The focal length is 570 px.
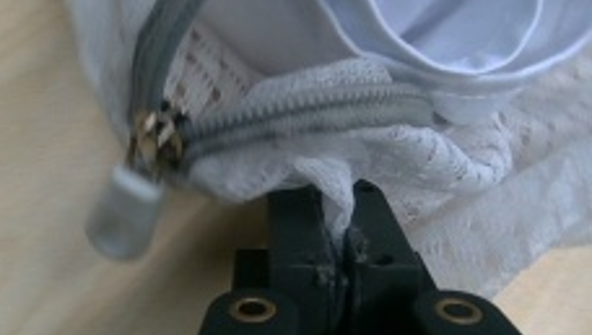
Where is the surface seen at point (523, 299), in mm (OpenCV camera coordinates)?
(45, 26, 113)

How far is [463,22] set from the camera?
115 millimetres

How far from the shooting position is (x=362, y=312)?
0.245ft

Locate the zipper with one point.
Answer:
(149, 151)

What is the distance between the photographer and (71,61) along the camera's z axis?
0.390ft

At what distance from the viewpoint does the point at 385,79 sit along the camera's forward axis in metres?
0.10

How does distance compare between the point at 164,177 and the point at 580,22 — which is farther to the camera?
the point at 580,22

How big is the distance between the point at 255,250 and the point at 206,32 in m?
0.04

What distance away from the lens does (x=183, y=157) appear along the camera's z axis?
0.09 meters

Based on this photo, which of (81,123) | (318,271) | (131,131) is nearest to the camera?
(318,271)

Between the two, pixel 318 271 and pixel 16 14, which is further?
pixel 16 14

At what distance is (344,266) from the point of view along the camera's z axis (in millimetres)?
81

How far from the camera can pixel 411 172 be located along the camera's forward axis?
0.10 m

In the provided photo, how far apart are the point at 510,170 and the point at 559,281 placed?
2.9 cm

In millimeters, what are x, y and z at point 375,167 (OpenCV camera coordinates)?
(14, 0, 100)

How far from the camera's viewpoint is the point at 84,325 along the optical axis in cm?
10.4

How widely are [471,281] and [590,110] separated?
5.3 cm

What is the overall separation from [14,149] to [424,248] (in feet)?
0.27
